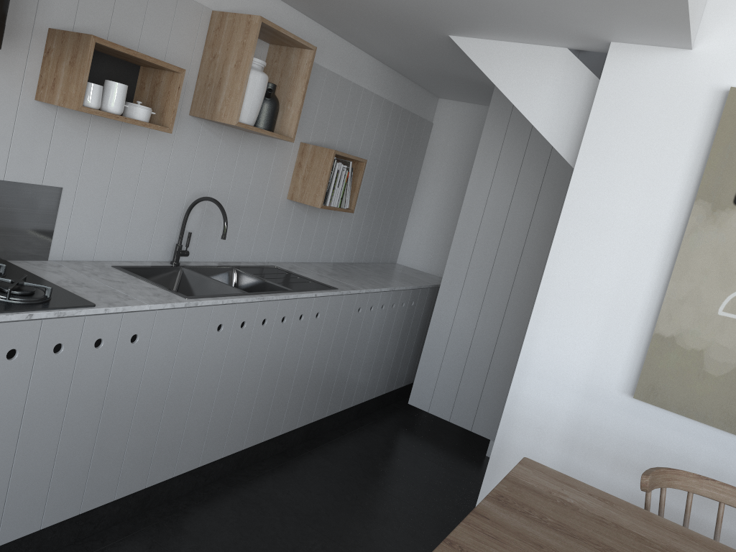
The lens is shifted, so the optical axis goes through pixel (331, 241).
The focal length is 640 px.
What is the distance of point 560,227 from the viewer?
105 inches

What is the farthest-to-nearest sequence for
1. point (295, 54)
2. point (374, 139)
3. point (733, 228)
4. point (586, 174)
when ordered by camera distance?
point (374, 139) > point (295, 54) > point (586, 174) > point (733, 228)

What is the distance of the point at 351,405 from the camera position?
3.94 metres

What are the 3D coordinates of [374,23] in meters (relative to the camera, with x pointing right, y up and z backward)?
(0.22, 1.12, -3.27)

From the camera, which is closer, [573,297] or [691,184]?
[691,184]

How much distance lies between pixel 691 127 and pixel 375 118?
2.27 m

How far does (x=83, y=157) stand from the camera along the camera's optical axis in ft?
8.32

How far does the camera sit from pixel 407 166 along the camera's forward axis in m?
5.01

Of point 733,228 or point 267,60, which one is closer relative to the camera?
point 733,228

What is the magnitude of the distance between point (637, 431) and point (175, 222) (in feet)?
7.23

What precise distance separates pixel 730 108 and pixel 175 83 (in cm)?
210

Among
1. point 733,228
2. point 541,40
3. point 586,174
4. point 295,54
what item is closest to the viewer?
point 733,228

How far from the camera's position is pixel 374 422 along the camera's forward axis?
4117mm

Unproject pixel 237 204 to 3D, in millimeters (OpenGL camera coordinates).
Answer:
(-504, 201, -3406)

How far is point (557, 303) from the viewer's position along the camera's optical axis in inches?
105

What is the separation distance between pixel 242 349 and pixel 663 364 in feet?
5.59

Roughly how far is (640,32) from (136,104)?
193 cm

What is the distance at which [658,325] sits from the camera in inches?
95.6

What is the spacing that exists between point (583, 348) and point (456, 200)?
2586 millimetres

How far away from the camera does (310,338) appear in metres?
3.29

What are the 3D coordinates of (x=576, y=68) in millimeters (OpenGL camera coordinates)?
(1090, 771, -2826)

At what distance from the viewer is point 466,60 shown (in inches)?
142

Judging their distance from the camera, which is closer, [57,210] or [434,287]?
[57,210]
